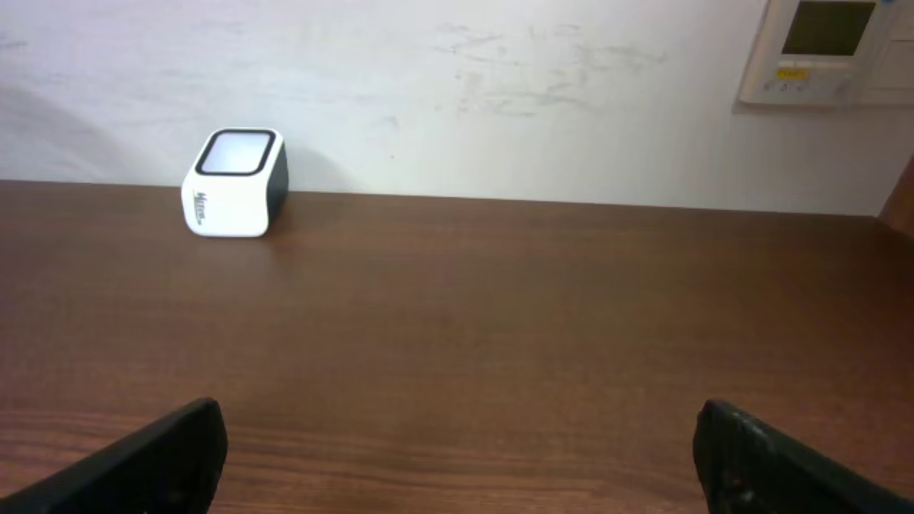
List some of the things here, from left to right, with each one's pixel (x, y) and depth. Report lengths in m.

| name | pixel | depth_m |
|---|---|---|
| white cube device | [237, 184] | 0.485 |
| white wall control panel | [807, 52] | 0.525 |

